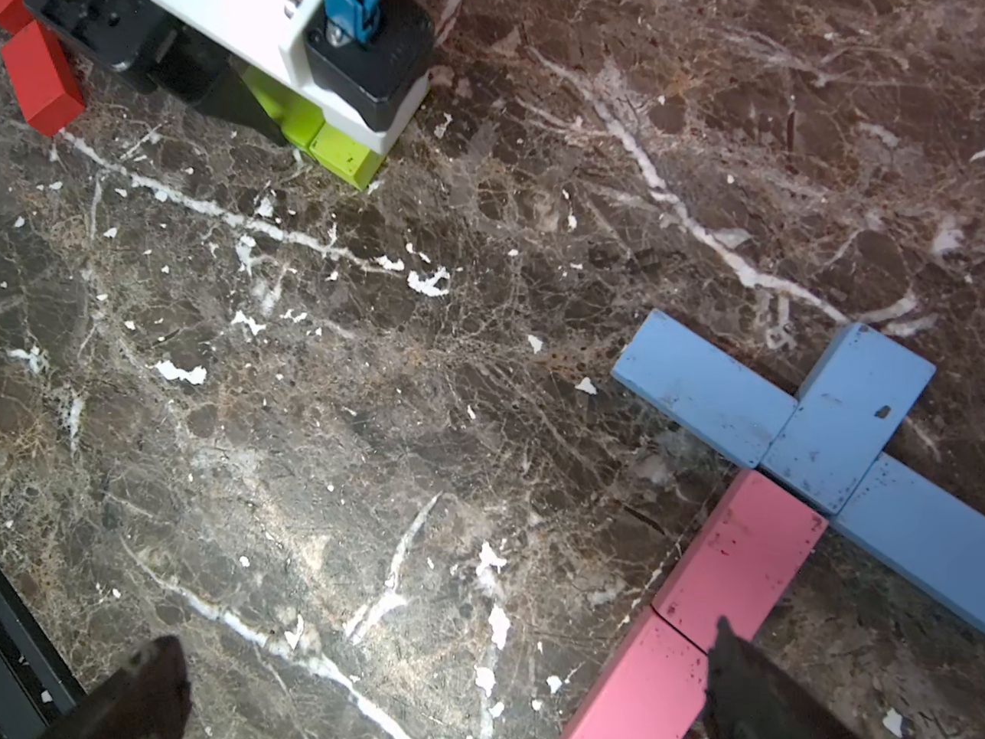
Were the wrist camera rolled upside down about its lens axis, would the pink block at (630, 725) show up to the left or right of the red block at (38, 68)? Left.
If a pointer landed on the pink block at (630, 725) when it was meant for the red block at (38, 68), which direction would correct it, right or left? Left.
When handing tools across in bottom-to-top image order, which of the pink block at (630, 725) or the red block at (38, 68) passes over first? The pink block.
